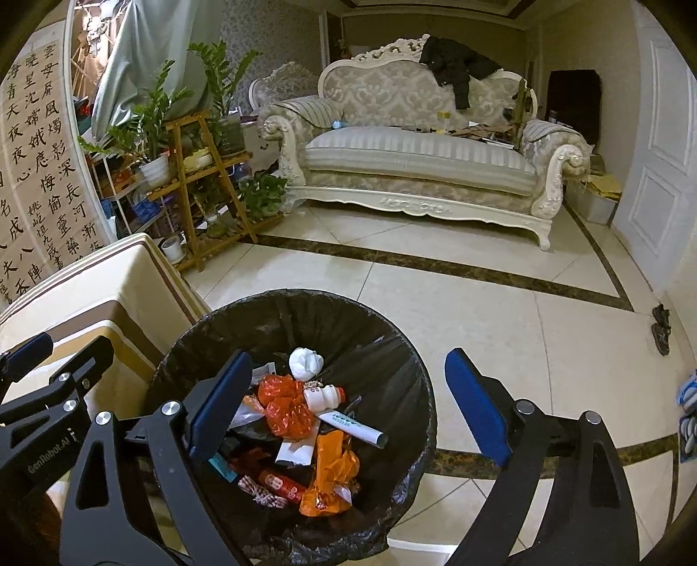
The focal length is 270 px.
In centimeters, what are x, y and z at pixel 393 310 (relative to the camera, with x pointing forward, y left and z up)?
(101.6, -16.5, -11.2)

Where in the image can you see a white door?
[653, 153]

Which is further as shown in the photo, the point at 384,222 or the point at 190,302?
the point at 384,222

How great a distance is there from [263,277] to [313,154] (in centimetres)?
72.0

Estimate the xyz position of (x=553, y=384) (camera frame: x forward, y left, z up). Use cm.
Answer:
(67.8, -70.4, -35.7)

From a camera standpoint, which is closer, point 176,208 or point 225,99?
point 225,99

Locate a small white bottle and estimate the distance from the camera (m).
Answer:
[323,396], 0.246 m

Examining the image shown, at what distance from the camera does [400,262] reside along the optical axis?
1.232 m

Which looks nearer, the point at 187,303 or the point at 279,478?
the point at 279,478

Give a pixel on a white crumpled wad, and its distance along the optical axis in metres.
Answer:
[305, 364], 0.292 metres

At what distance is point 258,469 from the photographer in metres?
0.210

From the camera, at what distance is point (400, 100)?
1.530m

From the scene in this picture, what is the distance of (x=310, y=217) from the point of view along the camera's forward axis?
5.207ft

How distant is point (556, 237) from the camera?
4.436ft

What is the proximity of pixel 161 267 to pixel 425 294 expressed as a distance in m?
0.949

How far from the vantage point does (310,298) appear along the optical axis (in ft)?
0.982

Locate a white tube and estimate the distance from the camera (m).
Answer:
(356,429), 0.208 m

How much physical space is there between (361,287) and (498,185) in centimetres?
84.8

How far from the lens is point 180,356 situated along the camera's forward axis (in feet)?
0.802

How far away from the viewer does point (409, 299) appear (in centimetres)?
105.6

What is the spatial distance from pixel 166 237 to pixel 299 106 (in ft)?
3.573
